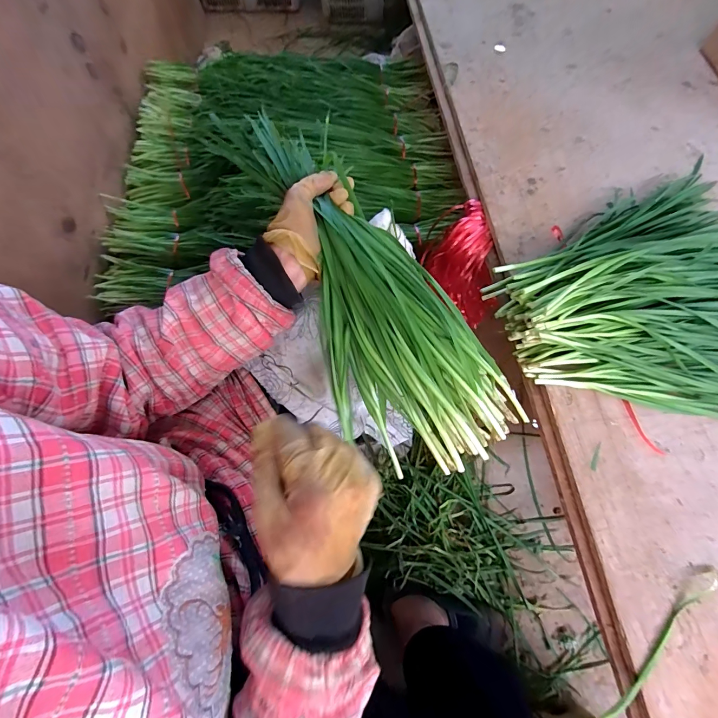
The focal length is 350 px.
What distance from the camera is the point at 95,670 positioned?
13.5 centimetres

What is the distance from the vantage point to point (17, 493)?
0.16 m

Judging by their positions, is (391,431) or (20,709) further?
(391,431)

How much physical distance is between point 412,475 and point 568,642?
0.40 metres

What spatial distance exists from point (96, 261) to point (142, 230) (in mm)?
112

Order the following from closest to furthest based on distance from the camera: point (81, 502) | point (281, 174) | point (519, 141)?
point (81, 502) < point (281, 174) < point (519, 141)

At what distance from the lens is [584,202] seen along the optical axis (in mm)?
526

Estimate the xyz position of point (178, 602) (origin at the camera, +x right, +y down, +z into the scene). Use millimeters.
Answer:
(-108, 145, 210)

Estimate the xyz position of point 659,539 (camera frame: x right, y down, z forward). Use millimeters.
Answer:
(308, 186, 362)

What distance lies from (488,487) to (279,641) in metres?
0.64

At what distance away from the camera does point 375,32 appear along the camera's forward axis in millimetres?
1278

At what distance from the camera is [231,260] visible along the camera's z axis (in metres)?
0.33

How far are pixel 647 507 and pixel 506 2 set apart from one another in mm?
955

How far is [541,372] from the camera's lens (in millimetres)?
412

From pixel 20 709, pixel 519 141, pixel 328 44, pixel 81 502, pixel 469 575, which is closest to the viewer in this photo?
pixel 20 709

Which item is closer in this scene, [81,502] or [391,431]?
[81,502]

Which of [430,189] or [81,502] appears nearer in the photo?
[81,502]

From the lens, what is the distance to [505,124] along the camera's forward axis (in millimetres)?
595

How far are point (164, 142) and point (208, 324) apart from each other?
0.73 metres

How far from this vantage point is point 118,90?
0.80 m

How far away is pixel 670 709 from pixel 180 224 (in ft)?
3.13

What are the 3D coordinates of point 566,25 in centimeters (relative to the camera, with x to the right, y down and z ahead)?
(40.9, -65.8, 69.4)

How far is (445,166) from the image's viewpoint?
0.76m
